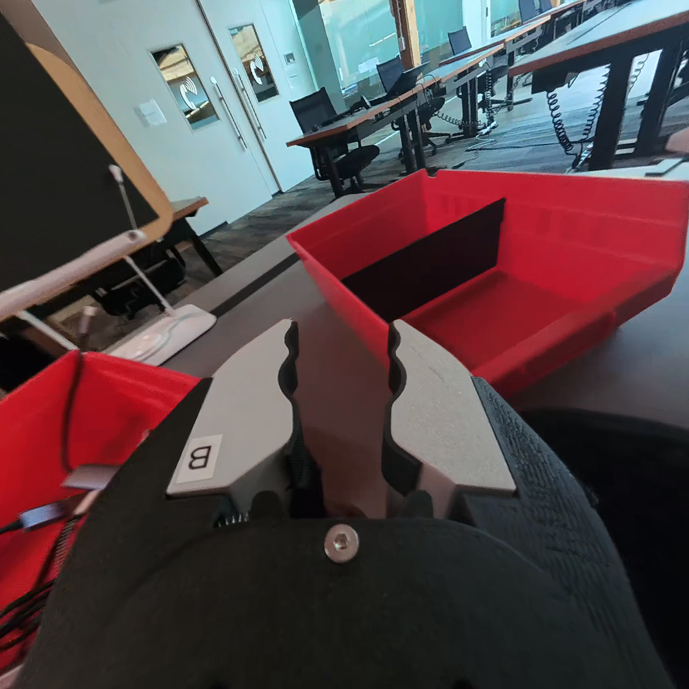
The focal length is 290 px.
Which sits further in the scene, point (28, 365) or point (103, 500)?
point (28, 365)

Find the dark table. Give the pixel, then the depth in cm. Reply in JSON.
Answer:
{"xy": [335, 391], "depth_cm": 28.8}

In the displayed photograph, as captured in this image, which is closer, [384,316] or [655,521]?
[655,521]

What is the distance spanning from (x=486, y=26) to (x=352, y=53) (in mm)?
2178

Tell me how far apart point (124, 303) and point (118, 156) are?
1401 millimetres

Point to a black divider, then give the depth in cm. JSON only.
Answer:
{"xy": [429, 261], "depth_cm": 29.4}

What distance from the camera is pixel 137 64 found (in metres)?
3.333

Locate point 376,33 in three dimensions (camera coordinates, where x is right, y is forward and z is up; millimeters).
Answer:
(473, 4209, 4528)

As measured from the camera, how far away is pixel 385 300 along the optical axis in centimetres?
30.1

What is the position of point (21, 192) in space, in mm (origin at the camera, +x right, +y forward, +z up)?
(-388, 347, 182)

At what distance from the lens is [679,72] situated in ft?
6.633

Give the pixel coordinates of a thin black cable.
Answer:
(68,411)

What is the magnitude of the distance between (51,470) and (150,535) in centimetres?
37.1

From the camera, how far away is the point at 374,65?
4.384 m

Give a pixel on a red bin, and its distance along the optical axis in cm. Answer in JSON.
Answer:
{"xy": [112, 395], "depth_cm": 33.3}

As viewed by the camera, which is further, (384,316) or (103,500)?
(384,316)

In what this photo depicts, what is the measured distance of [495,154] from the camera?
2.843 meters

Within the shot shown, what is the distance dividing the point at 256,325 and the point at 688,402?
440 millimetres

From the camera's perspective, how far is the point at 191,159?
3.935m

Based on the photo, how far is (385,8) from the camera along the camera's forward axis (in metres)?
4.053

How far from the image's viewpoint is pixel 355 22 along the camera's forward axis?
4197 millimetres

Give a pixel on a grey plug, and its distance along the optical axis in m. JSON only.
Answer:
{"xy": [39, 516], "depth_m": 0.212}

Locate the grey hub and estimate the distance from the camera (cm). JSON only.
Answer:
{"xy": [87, 481], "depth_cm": 24.7}
